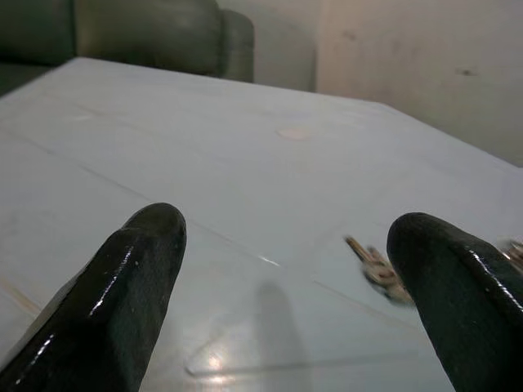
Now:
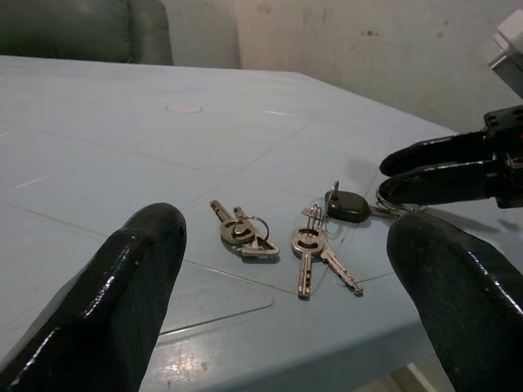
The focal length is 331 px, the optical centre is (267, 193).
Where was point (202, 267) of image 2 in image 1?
[357, 306]
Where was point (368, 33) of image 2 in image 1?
[464, 72]
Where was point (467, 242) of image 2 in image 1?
on the gripper
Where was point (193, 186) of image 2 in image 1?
[323, 217]
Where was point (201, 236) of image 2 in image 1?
[347, 272]
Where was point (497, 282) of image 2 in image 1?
on the gripper
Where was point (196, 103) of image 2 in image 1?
[299, 127]
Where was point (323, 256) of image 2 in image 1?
hidden
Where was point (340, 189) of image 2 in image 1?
hidden
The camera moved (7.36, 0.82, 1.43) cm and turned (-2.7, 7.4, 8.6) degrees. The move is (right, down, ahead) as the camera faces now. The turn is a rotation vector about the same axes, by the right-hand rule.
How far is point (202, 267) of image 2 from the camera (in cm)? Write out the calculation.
Same point in image 1: (357, 306)
Lens distortion: small
Without the rotation = (357, 306) rotated by (2.7, -7.4, -8.6) degrees = (326, 275)
Disparity in x = 326 - 202 = 124 px
Pixels from centre = 326 - 267 = 59 px
Depth = (focal length × move right - pixels from centre × move ahead) / disparity = (331 × 7.36 - 59 × 1.43) / 124 = (2436.16 - 84.37) / 124 = 2351.79 / 124 = 19.0 cm
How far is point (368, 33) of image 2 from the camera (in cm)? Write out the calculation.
Same point in image 1: (464, 72)
Lens distortion: small
Without the rotation = (464, 72) rotated by (2.7, -7.4, -8.6) degrees = (393, 38)
Disparity in x = 393 - 368 = 25 px
Pixels from centre = 393 - 267 = 126 px
Depth = (focal length × move right - pixels from centre × move ahead) / disparity = (331 × 7.36 - 126 × 1.43) / 25 = (2436.16 - 180.18) / 25 = 2255.98 / 25 = 90.2 cm
